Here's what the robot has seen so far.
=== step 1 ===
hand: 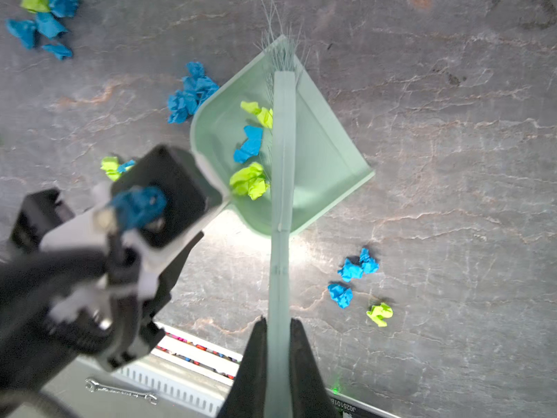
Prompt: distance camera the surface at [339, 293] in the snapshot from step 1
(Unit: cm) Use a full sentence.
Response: The camera depth at the surface at [339, 293] in the snapshot from step 1 is 26.4 cm.

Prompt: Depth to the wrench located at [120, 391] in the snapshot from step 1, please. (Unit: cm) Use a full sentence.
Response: Looking through the camera, the wrench located at [120, 391] in the snapshot from step 1 is about 38.9 cm away.

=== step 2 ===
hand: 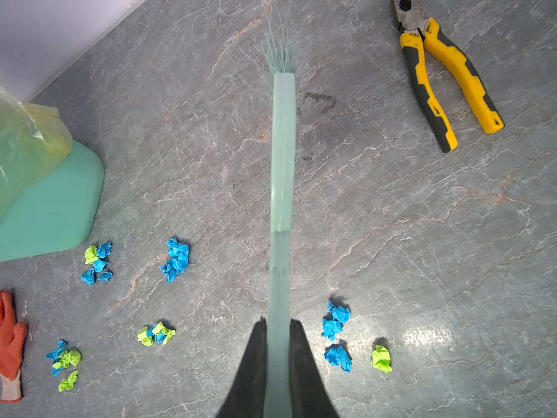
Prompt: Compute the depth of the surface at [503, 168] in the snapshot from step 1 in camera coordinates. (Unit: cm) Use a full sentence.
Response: From the lens, the surface at [503, 168] in the snapshot from step 1 is about 21.0 cm away.

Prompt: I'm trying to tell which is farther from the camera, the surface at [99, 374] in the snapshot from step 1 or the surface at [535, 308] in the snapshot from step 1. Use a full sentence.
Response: Of the surface at [99, 374] in the snapshot from step 1 and the surface at [535, 308] in the snapshot from step 1, the one with the larger depth is the surface at [99, 374] in the snapshot from step 1.

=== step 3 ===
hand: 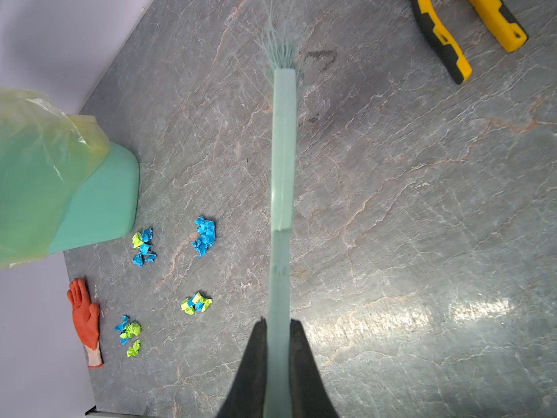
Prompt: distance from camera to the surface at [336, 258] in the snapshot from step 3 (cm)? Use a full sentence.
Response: The z-distance from the camera to the surface at [336, 258] in the snapshot from step 3 is 28.6 cm.

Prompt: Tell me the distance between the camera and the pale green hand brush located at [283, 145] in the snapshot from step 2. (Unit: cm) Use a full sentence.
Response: The pale green hand brush located at [283, 145] in the snapshot from step 2 sits 9.8 cm from the camera.

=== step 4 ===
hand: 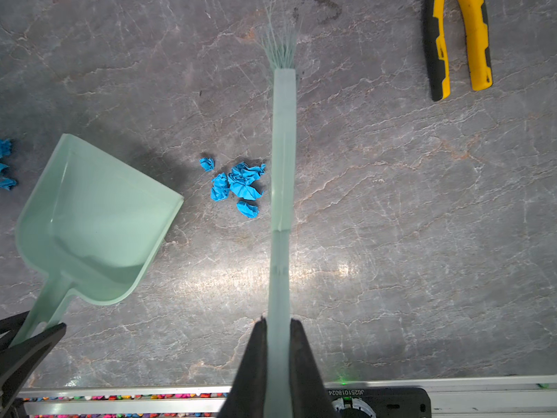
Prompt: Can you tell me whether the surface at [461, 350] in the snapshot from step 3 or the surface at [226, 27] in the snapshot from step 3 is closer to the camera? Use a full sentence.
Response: Of the surface at [461, 350] in the snapshot from step 3 and the surface at [226, 27] in the snapshot from step 3, the one in front from the camera's view is the surface at [461, 350] in the snapshot from step 3.

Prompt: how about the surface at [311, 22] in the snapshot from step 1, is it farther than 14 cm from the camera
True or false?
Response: true

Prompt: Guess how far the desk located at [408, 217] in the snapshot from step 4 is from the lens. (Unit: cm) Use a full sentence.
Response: The desk located at [408, 217] in the snapshot from step 4 sits 26.4 cm from the camera.

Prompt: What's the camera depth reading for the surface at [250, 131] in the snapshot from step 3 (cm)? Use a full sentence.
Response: The surface at [250, 131] in the snapshot from step 3 is at a depth of 33.5 cm.

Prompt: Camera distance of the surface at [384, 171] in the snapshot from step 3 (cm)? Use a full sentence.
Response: The surface at [384, 171] in the snapshot from step 3 appears at a camera distance of 25.3 cm.

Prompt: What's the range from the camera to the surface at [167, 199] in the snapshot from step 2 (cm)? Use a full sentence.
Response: Measured from the camera, the surface at [167, 199] in the snapshot from step 2 is 37.1 cm away.

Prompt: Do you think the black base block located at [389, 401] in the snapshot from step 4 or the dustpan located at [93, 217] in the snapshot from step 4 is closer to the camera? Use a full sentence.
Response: Between the black base block located at [389, 401] in the snapshot from step 4 and the dustpan located at [93, 217] in the snapshot from step 4, the one that comes first in depth is the dustpan.

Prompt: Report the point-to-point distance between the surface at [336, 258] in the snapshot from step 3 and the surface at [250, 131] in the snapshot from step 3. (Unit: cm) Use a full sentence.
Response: Measured in 3D, the distance from the surface at [336, 258] in the snapshot from step 3 to the surface at [250, 131] in the snapshot from step 3 is 20.0 cm.

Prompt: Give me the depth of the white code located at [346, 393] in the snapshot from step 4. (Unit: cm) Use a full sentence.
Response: The camera's distance to the white code located at [346, 393] in the snapshot from step 4 comes out to 30.9 cm.

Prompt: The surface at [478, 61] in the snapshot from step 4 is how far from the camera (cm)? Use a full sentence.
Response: From where the picture was taken, the surface at [478, 61] in the snapshot from step 4 is about 21.9 cm away.

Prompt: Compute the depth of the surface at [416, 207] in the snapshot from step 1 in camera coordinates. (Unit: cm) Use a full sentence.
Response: Relative to the camera, the surface at [416, 207] in the snapshot from step 1 sits at a depth of 23.2 cm.

